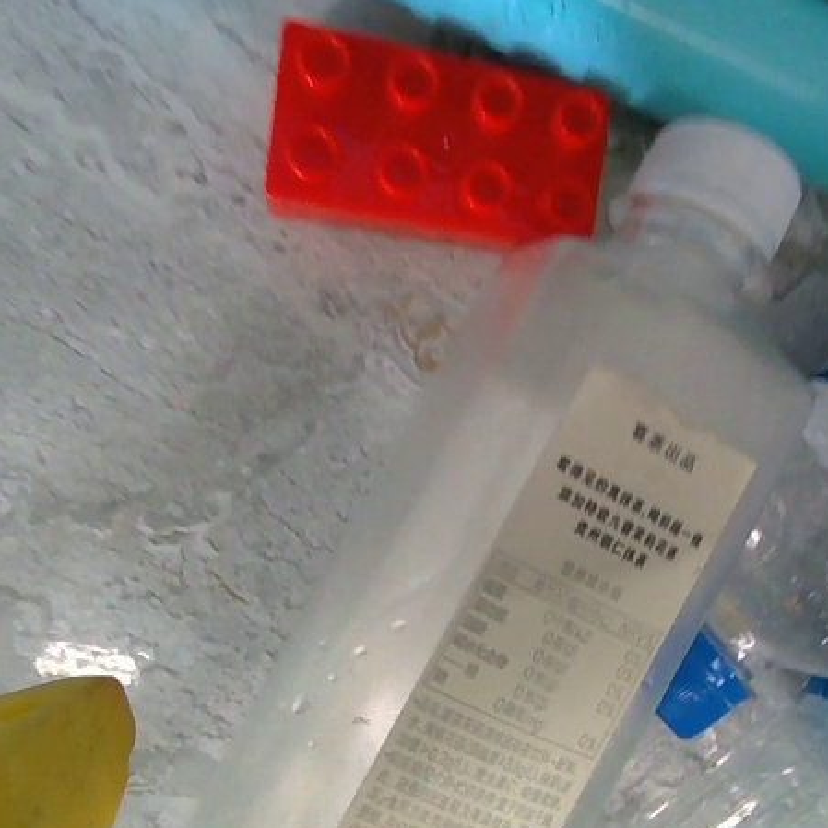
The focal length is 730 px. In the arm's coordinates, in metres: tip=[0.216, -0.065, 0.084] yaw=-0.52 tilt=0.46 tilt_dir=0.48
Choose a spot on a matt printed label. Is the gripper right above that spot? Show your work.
Matt printed label: at (476, 780)
Going straight down, the gripper lands at: (465, 675)
Error right in the picture ≈ 0.002 m
Error up in the picture ≈ -0.017 m
Picture right, in the arm's axes = (cos(yaw), sin(yaw)) = (cos(-0.52), sin(-0.52)) = (0.868, -0.497)
Picture up, in the arm's axes = (-sin(yaw), cos(yaw)) = (0.497, 0.868)
Move = error right × picture right + error up × picture up = 0.002 × (0.868, -0.497) + (-0.017) × (0.497, 0.868) = (-0.007, -0.016) m
New position = tip + move = (0.216, -0.065) + (-0.007, -0.016) = (0.209, -0.081) m
Distance to move = √((-0.007)² + (-0.016)²) = 0.017 m
Lined up (within 0.02 m)? 0.017 < 0.02, so yes
